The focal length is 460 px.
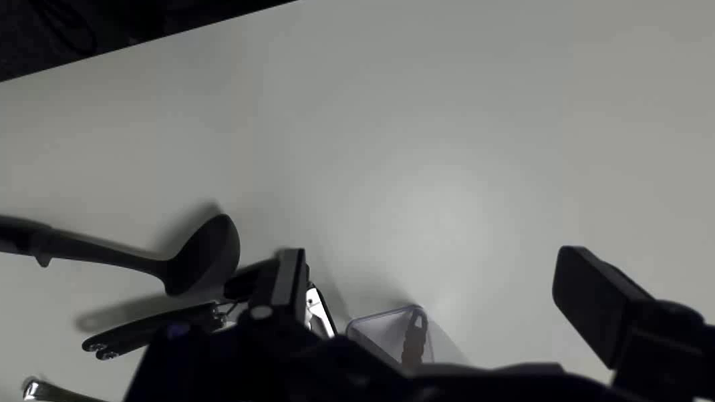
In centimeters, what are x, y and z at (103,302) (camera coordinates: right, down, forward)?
(-26.4, 10.6, 46.6)

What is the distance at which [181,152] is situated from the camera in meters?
0.46

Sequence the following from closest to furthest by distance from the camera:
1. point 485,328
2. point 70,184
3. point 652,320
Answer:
1. point 652,320
2. point 70,184
3. point 485,328

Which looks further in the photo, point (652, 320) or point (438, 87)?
point (438, 87)

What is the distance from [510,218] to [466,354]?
0.571 ft

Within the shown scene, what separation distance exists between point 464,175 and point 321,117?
172mm

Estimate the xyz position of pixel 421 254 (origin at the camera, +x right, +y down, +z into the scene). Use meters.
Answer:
(0.073, 0.061, 0.520)

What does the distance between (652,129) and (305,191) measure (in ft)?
1.34

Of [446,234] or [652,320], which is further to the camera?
[446,234]

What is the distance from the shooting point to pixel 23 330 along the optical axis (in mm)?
456

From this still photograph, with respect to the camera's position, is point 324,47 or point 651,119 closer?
point 324,47

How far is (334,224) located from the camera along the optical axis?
0.50 meters

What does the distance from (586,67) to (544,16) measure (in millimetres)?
75

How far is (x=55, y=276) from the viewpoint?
0.45 meters

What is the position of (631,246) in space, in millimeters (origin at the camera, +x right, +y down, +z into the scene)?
(333, 56, 568)

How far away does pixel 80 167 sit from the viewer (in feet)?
1.45

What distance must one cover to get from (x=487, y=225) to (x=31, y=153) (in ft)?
1.57

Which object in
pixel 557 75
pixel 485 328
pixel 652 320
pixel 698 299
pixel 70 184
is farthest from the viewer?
pixel 698 299

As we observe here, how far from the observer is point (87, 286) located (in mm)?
460

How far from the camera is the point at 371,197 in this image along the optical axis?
1.636 feet

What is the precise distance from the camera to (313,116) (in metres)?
0.47

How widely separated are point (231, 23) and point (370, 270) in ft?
0.96

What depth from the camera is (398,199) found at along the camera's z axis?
1.655 ft
